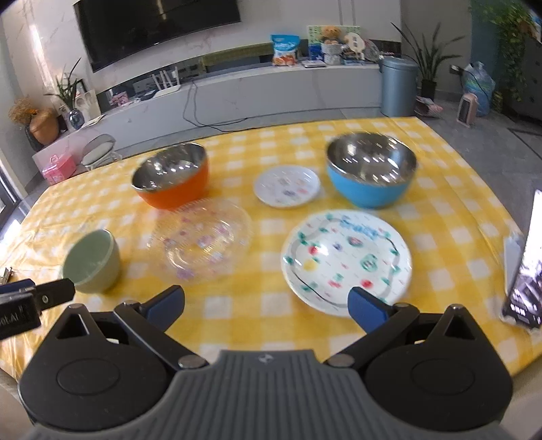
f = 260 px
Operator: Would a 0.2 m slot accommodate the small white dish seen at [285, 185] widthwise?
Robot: yep
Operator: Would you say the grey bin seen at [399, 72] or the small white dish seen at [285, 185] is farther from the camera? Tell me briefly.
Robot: Probably the grey bin.
